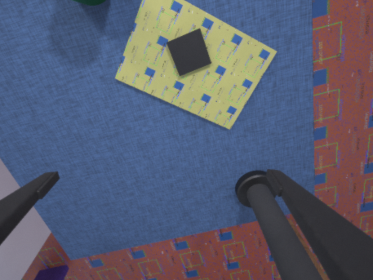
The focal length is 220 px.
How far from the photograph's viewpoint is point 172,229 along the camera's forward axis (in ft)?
1.786

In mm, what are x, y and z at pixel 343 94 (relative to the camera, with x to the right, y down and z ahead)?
(745, -221, 1038)

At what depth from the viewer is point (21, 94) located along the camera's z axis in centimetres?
38.2

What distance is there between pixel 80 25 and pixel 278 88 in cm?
35.6

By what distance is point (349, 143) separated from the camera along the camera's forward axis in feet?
3.805

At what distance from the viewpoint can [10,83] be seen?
373mm

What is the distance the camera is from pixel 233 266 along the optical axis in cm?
155.7

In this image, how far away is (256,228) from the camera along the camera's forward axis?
140.4 cm

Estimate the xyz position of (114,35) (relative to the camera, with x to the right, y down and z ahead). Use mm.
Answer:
(-118, -172, 347)

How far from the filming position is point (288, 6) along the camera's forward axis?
13.39 inches

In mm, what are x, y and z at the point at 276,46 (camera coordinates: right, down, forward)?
(154, -161, 366)

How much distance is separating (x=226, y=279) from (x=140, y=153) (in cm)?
155.9

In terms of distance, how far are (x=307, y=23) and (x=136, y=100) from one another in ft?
1.045

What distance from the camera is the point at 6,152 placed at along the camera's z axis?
43.1 cm

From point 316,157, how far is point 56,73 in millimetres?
1257

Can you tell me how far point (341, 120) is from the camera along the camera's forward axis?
110.1 cm
